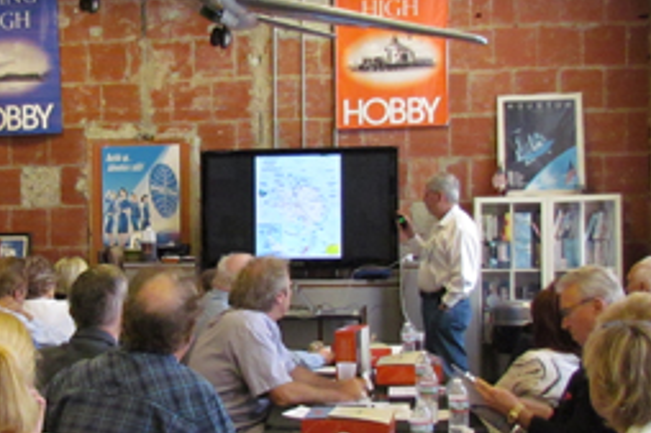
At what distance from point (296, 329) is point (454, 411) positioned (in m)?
4.64

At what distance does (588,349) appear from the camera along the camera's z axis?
2.68m

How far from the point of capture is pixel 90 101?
8.74m

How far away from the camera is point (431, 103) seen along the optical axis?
8719mm

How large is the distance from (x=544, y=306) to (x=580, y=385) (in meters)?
0.85

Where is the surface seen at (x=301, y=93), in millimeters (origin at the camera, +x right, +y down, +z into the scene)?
(-215, -1005, 8749)

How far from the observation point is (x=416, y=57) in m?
8.71

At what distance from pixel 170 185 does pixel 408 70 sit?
214 centimetres

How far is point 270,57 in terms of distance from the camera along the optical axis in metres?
8.73

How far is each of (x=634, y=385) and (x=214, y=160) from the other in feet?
20.4

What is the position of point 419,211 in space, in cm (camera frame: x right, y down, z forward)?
(72, -3, 856)

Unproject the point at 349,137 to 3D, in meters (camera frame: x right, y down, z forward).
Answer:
(0.18, -0.64, 8.74)

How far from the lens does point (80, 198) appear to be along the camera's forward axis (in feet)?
28.7

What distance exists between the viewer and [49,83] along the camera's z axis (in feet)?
28.6

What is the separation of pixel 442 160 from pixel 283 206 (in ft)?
4.45

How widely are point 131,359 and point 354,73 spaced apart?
618 centimetres

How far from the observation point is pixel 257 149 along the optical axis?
27.8 ft

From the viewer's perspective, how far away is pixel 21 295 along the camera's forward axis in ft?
17.5
